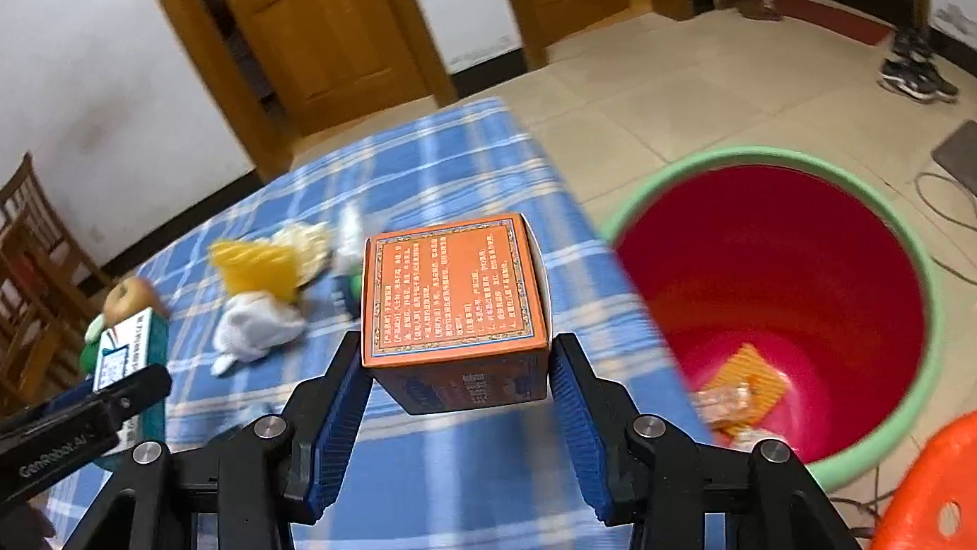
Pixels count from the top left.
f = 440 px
Can you tell whether the orange box seen at (x=457, y=315) is broader than 10 centimeters?
[1] No
[2] Yes
Answer:
[1]
